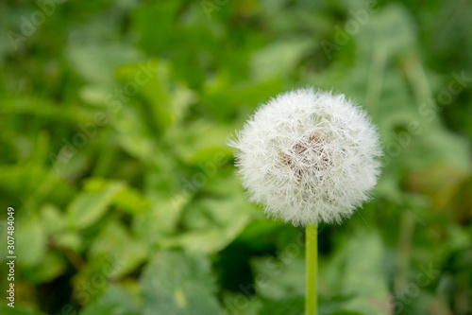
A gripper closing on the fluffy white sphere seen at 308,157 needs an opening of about 5 cm.
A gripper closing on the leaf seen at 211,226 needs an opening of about 2 cm.
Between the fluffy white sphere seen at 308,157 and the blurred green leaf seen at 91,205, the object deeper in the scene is the blurred green leaf.
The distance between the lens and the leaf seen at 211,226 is 28 cm.
